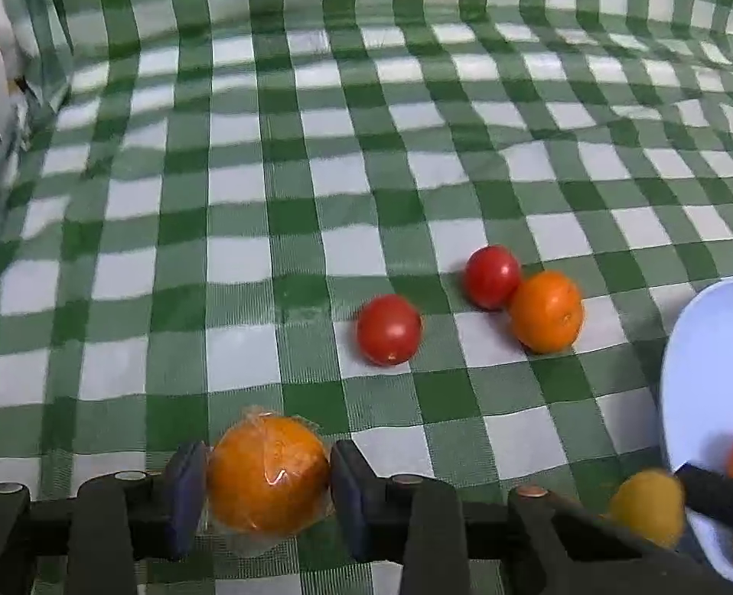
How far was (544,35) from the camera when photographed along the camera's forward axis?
46.0cm

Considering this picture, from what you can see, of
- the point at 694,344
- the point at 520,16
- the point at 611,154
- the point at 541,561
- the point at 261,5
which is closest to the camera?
the point at 541,561

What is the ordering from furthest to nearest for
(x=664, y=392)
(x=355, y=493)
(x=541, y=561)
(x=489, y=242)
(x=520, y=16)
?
(x=520, y=16) > (x=489, y=242) > (x=664, y=392) > (x=355, y=493) > (x=541, y=561)

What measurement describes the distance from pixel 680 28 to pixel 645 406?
0.466 m

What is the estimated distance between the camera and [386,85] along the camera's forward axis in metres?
0.399

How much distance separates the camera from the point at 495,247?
11.28 inches

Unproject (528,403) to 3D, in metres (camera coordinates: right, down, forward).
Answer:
(0.078, 0.049, 0.259)

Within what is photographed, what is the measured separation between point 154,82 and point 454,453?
1.141 feet

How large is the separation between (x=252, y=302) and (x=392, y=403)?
0.276 ft

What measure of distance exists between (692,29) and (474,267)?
1.543 feet

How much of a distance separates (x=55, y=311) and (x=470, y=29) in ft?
1.312

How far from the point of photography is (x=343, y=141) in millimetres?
356

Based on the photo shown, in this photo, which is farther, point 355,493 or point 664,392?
point 664,392

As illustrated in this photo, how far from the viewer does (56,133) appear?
1.178 ft

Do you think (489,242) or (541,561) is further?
(489,242)

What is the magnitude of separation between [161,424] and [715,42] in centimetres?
65.6

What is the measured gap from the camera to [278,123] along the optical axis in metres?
0.365

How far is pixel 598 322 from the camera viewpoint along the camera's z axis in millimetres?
290

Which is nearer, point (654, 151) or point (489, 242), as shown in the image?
point (489, 242)

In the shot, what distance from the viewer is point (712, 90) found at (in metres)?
0.433

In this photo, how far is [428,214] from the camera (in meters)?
0.322

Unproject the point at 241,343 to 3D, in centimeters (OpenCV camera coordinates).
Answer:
(-5.8, 2.1, 26.1)

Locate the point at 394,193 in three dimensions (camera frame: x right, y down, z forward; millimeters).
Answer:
(17, -61, 330)
